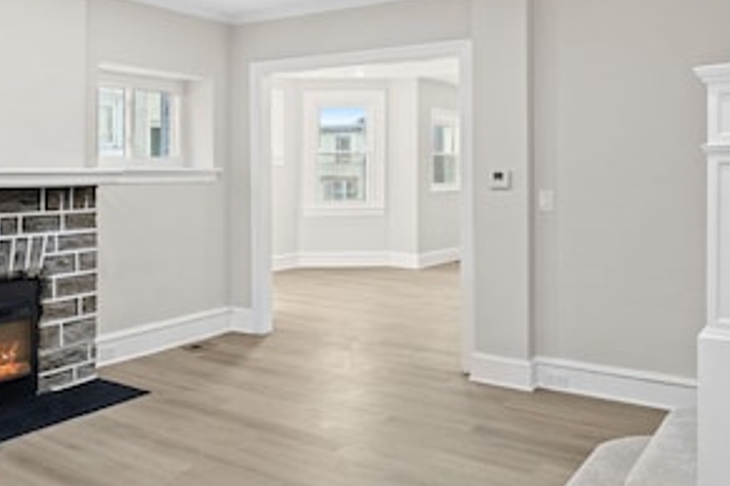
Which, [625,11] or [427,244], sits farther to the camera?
[427,244]

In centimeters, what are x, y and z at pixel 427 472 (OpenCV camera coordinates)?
(24, 99, 352)

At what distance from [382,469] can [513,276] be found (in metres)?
1.82

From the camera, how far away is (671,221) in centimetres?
459

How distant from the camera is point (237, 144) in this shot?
5882mm

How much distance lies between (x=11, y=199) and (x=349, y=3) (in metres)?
2.76

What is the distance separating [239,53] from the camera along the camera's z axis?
19.2 feet

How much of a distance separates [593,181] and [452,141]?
22.7ft

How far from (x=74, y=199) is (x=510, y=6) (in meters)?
2.90

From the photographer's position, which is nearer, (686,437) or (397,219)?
(686,437)

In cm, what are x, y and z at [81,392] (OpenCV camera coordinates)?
(-166, 88, 428)

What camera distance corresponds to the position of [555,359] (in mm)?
4935

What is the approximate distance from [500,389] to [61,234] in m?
2.79

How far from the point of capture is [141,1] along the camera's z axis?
5.03 meters

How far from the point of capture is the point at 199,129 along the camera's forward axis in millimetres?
5767

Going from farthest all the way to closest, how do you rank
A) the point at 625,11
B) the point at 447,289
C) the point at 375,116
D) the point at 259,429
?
the point at 375,116 → the point at 447,289 → the point at 625,11 → the point at 259,429

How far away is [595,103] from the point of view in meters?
4.72

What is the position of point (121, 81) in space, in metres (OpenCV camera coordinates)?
(-1.75, -1.17, 5.17)

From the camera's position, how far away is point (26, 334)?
4.08 meters

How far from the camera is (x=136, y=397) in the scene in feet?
14.0

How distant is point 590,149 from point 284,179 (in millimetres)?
5891

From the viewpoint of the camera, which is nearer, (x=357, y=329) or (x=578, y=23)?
(x=578, y=23)

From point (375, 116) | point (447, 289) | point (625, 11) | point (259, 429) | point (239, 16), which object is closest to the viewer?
point (259, 429)
